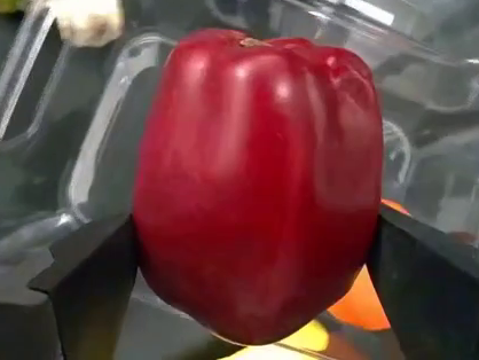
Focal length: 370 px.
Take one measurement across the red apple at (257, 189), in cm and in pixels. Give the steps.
True span ≈ 6.1 cm
Edge pixels: (138, 174), (378, 205)
Apparent span = √((378 − 138)² + (205 − 174)²) = 242 px
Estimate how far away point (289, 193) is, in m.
0.079
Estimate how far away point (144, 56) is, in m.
0.266
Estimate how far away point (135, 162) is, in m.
0.258
